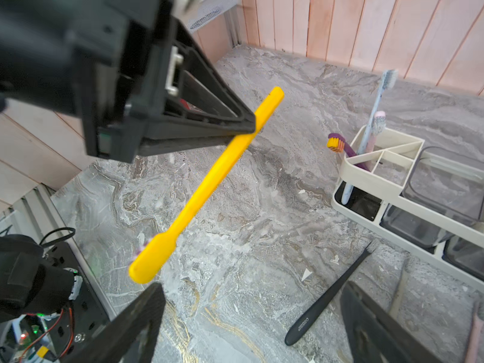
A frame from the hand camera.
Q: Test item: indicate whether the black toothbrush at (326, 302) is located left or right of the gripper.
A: Right
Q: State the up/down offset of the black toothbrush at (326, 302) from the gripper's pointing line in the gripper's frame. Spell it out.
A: Eighteen centimetres down
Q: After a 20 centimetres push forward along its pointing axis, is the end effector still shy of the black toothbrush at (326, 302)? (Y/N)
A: N
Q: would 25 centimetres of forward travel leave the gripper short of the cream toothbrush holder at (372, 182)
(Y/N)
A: N
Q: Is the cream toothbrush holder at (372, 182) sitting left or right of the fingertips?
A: Right
